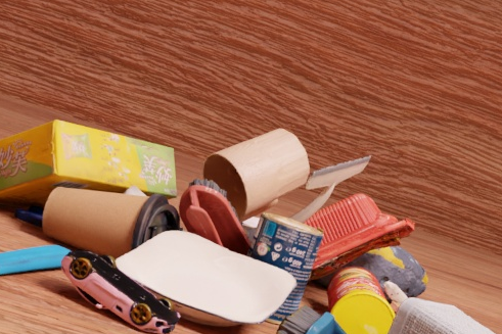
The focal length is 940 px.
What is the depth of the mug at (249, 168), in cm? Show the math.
Edges: (226, 195), (302, 144)
Real size parallel to the image plane ≈ 11.2 cm
Size in pixels = sqrt((302 - 226)^2 + (195 - 144)^2) = 92 px
Distance = focal length * real size / size in pixels = 940 * 11.2 / 92 = 114.4 cm
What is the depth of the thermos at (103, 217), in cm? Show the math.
Edges: (43, 217), (181, 229)
Real size parallel to the image plane ≈ 15.5 cm
Size in pixels = sqrt((181 - 43)^2 + (229 - 217)^2) = 139 px
Distance = focal length * real size / size in pixels = 940 * 15.5 / 139 = 104.8 cm
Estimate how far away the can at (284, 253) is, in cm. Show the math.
Edges: (301, 221), (270, 321)
Real size parallel to the image plane ≈ 11.7 cm
Size in pixels = sqrt((301 - 270)^2 + (321 - 221)^2) = 105 px
Distance = focal length * real size / size in pixels = 940 * 11.7 / 105 = 104.7 cm
